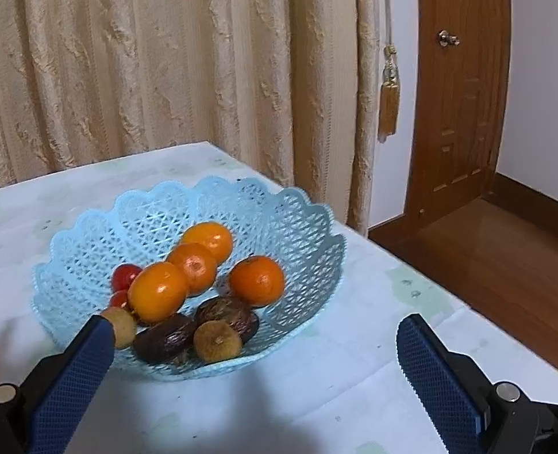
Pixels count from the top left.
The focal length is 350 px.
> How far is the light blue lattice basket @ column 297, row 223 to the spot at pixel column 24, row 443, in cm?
About 24.4 cm.
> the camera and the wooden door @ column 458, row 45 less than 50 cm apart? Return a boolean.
false
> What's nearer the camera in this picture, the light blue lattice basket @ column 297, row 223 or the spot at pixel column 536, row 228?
The light blue lattice basket @ column 297, row 223 sits closer.
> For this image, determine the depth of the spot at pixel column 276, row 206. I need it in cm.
29.7 cm from the camera.
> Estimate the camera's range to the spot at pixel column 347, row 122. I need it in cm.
The camera is 92.7 cm from the spot at pixel column 347, row 122.
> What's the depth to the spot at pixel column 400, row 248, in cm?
Maybe 164.3 cm.
